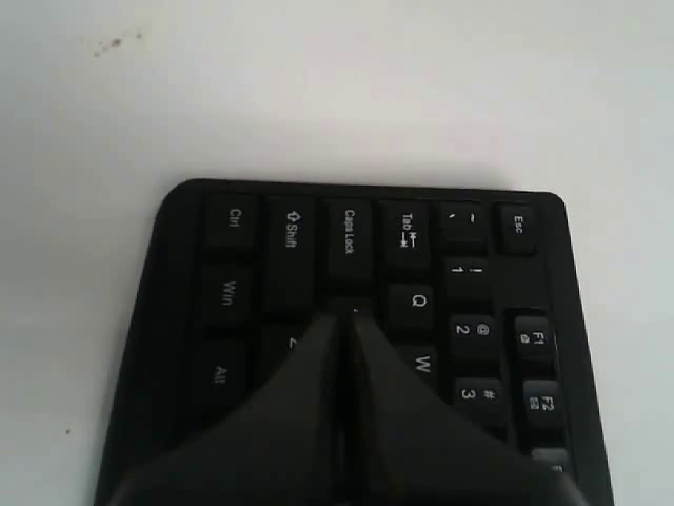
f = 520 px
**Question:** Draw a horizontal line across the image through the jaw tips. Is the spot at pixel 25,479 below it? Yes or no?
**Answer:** Yes.

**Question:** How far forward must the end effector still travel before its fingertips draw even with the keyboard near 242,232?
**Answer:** Approx. 2.1 inches.

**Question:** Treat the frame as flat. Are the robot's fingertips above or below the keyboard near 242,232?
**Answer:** Below.

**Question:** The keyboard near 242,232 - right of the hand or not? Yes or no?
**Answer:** no

